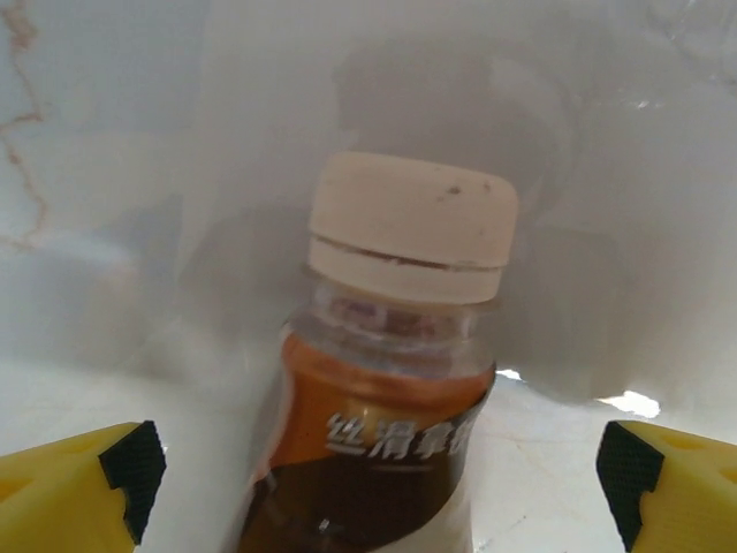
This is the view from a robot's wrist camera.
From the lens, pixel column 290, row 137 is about 3.5 inches away.
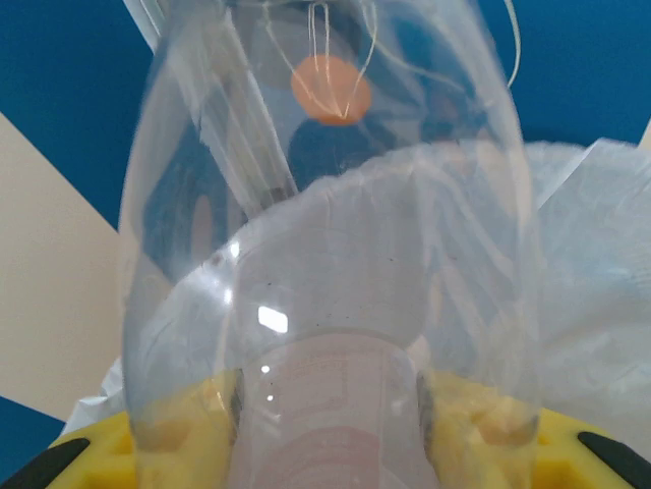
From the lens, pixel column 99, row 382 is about 10.3 inches away.
